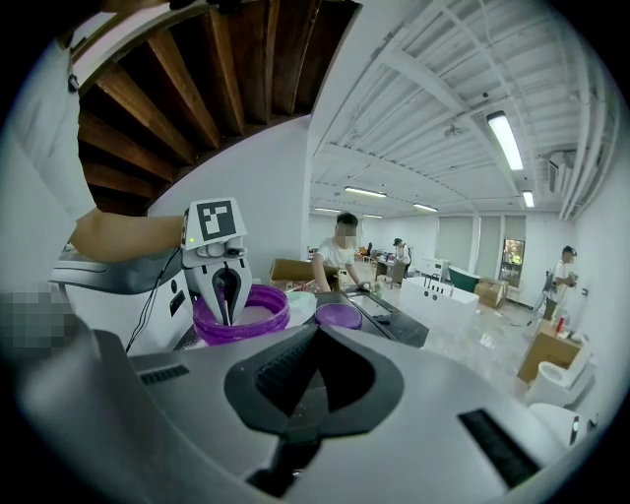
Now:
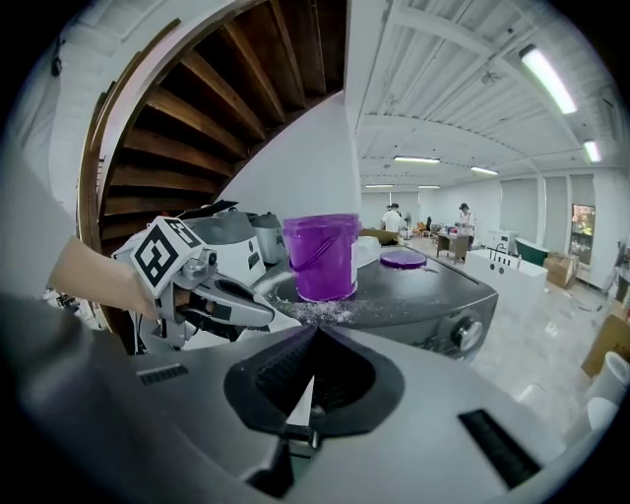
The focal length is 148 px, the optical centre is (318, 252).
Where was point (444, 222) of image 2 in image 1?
[383, 249]
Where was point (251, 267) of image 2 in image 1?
[173, 312]
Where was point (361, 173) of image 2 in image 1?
[312, 196]
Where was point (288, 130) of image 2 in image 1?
[245, 143]
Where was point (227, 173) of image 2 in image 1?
[169, 178]
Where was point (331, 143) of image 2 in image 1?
[285, 166]
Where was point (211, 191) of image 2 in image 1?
[147, 195]
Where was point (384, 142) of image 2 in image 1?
[338, 171]
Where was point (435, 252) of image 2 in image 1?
[374, 276]
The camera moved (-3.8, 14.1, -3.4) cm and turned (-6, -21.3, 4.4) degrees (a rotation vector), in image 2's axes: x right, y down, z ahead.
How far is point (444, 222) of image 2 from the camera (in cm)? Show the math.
Match in image 1: (383, 249)
Lens distortion: too large to triangulate
Depth ≈ 477.9 cm
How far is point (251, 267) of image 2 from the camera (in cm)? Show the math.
Match in image 1: (173, 312)
Lens distortion: too large to triangulate
Depth ≈ 61.6 cm
